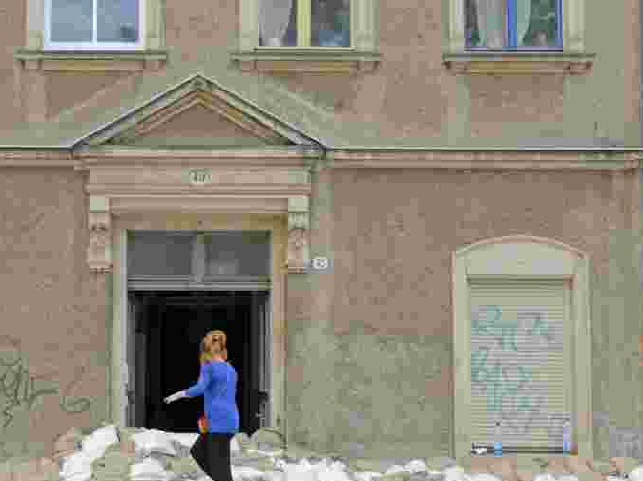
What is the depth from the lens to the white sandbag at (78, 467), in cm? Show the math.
Edges: (63, 461), (95, 461)
Actual size across the line of sight: about 31.4 cm
Size in the image = 95 - 63 = 32 px
Focal length: about 1010 px
Depth = focal length * actual size / size in the image = 1010 * 31.4 / 32 = 991.1 cm
